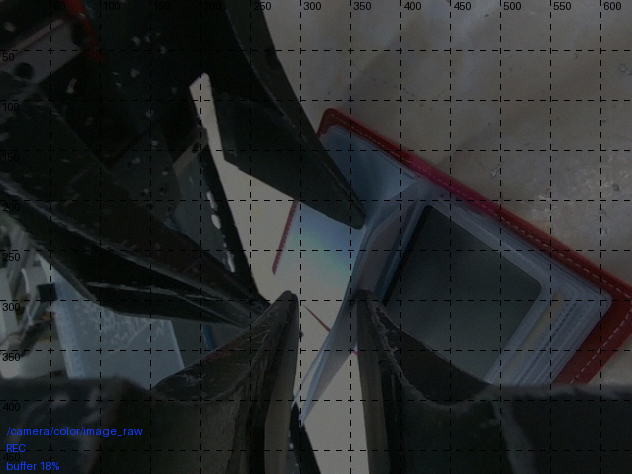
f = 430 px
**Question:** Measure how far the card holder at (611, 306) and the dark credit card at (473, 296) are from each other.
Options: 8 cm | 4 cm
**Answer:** 4 cm

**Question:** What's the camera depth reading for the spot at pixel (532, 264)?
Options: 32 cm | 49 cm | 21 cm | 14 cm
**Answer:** 14 cm

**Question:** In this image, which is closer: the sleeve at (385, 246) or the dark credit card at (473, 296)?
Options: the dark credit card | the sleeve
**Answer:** the dark credit card

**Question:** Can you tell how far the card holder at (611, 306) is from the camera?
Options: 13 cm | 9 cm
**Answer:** 13 cm

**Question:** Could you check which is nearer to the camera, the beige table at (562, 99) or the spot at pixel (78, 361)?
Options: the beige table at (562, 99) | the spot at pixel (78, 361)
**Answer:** the beige table at (562, 99)

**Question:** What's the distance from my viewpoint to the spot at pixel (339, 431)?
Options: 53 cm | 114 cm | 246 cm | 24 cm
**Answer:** 24 cm

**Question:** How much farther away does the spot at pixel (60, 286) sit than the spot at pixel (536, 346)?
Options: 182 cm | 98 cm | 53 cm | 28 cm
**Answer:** 53 cm

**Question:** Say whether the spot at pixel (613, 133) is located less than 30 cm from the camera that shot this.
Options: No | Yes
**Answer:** Yes

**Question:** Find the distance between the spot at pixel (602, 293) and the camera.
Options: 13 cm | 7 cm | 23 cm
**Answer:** 13 cm

